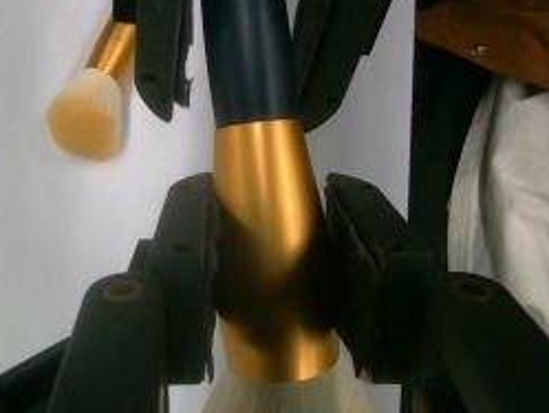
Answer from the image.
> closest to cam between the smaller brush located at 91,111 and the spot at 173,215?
the spot at 173,215
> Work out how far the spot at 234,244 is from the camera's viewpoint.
8.0cm
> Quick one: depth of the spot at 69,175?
19.7cm
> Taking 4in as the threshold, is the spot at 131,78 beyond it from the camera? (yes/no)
yes
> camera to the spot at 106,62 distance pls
18.9cm
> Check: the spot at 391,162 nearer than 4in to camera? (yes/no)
no
